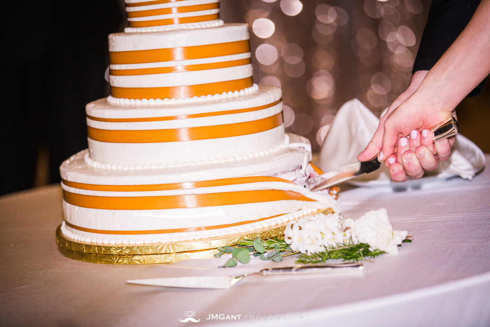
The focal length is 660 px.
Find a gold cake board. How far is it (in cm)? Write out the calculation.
Location: (160, 249)
Edges: (64, 255), (333, 212)
Apparent span = √((333 − 64)² + (255 − 212)²) = 272 px
Physical span ≈ 34.0 cm
Depth = focal length × physical span / apparent span = 660 × 34.0 / 272 = 82.5 cm
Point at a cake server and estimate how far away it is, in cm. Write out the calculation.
Location: (263, 271)
Edges: (126, 281), (361, 266)
Apparent span = √((361 − 126)² + (281 − 266)²) = 235 px
Physical span ≈ 25.7 cm
Depth = focal length × physical span / apparent span = 660 × 25.7 / 235 = 72.2 cm
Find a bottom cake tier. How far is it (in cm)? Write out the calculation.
Location: (189, 199)
Edges: (64, 209), (331, 195)
Apparent span = √((331 − 64)² + (209 − 195)²) = 267 px
Physical span ≈ 34.1 cm
Depth = focal length × physical span / apparent span = 660 × 34.1 / 267 = 84.3 cm
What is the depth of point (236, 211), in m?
0.842
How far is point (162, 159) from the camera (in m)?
0.852
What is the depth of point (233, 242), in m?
0.821
